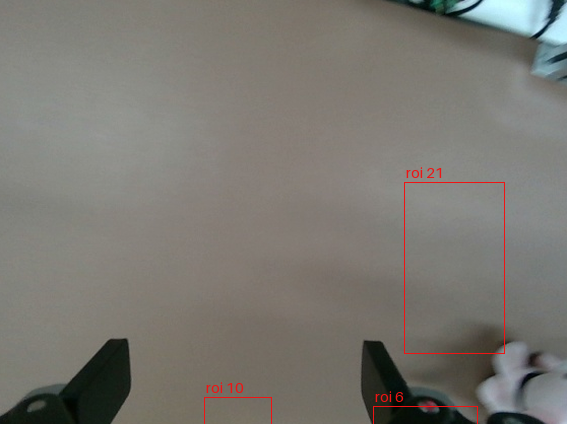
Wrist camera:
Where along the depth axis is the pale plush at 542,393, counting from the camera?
The distance between the lens and the pale plush at 542,393 is 18.4 in.
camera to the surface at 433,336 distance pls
The range from the camera to the surface at 433,336 is 22.2 in.
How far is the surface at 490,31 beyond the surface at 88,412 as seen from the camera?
The difference in camera distance, the surface at 490,31 minus the surface at 88,412, is 16.2 in.
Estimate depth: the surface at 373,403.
The camera is separated from the surface at 373,403 by 5.2 in.
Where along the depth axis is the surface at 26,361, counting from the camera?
The camera sees the surface at 26,361 at a depth of 20.3 in.
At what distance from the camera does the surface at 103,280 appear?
The distance from the camera to the surface at 103,280 is 20.2 in.
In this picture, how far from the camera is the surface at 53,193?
The z-distance from the camera to the surface at 53,193 is 19.6 in.
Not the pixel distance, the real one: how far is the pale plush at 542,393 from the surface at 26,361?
The actual distance between the pale plush at 542,393 and the surface at 26,361 is close to 25.7 in.
